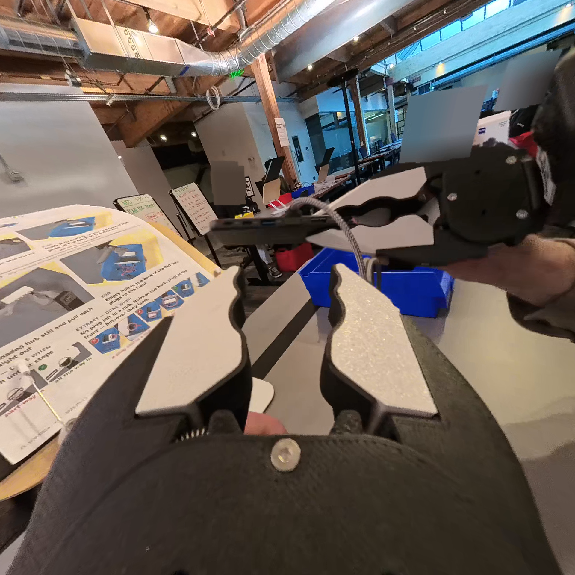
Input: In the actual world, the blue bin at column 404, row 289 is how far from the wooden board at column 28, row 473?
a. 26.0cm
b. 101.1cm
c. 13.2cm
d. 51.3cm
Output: d. 51.3cm
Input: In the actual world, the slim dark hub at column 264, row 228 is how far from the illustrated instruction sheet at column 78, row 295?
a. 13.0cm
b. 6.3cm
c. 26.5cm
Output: c. 26.5cm
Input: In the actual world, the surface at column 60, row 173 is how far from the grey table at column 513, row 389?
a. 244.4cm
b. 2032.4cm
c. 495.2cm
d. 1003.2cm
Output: c. 495.2cm
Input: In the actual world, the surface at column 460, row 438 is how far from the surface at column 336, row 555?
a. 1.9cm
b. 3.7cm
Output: b. 3.7cm
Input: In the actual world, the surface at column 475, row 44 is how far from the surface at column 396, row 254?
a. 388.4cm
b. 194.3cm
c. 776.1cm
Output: c. 776.1cm
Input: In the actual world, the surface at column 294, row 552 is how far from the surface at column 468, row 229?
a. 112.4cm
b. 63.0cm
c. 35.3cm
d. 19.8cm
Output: d. 19.8cm
